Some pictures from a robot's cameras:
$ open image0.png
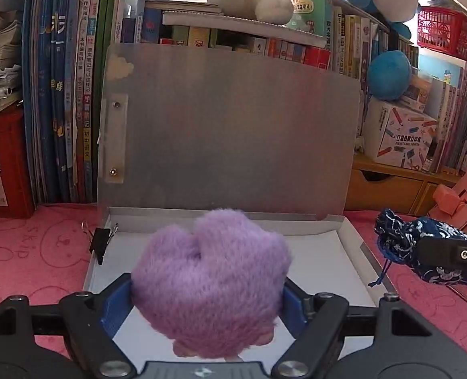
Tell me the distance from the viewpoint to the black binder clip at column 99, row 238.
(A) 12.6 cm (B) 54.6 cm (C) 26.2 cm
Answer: (C)
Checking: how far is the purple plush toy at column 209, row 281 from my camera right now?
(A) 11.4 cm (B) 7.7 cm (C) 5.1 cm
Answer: (A)
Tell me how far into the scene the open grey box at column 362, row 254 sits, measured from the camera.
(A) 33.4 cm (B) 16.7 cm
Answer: (A)
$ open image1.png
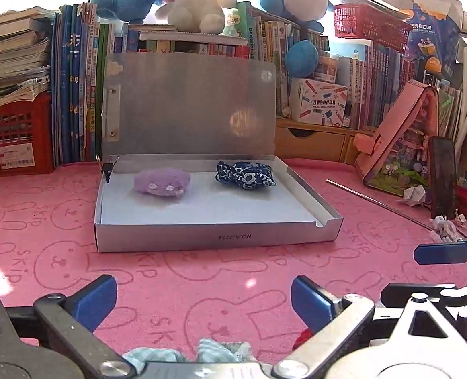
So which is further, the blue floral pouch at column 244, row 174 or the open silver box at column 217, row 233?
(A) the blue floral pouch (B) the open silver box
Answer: (A)
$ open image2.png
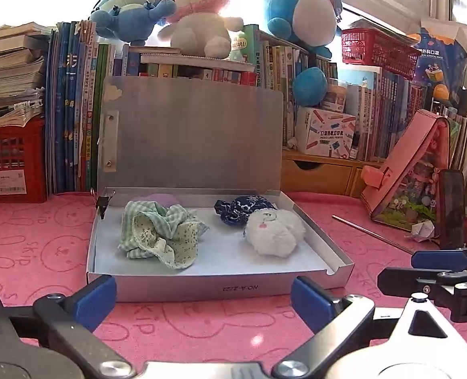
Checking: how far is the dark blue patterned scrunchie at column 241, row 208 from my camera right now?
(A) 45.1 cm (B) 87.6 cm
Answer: (A)
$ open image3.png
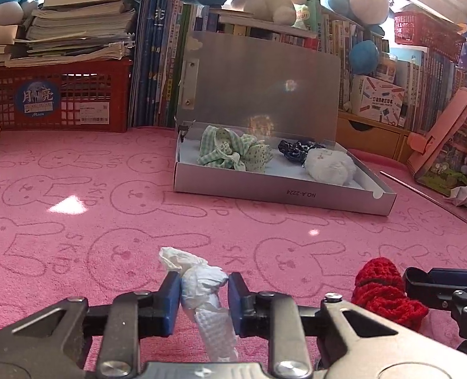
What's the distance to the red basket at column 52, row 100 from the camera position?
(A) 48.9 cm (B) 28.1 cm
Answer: (A)
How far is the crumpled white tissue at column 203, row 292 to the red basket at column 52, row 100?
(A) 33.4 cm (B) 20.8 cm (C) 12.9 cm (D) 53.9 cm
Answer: (D)
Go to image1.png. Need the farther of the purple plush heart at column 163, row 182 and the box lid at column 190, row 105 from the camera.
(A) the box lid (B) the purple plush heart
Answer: (A)
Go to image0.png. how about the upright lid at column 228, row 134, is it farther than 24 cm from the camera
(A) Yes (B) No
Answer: (A)
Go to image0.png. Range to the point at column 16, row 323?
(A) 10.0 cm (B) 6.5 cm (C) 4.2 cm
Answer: (B)
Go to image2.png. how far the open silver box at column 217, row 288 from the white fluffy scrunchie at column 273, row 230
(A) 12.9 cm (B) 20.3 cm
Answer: (A)
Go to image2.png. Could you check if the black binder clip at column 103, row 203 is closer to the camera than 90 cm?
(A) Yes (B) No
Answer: (A)
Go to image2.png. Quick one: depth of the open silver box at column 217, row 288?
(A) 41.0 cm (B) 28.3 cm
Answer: (B)
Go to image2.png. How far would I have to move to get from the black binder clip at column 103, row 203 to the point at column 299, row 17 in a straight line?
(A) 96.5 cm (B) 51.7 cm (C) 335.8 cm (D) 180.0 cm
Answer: (B)
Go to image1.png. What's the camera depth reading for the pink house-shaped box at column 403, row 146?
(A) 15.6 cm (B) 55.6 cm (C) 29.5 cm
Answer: (B)
